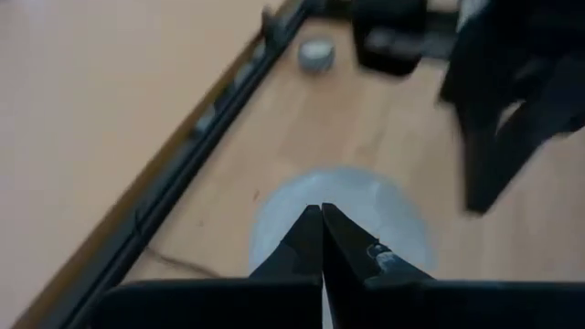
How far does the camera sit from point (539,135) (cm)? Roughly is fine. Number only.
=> 15
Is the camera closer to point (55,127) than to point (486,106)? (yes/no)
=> No.
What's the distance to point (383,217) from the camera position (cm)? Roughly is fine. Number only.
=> 34
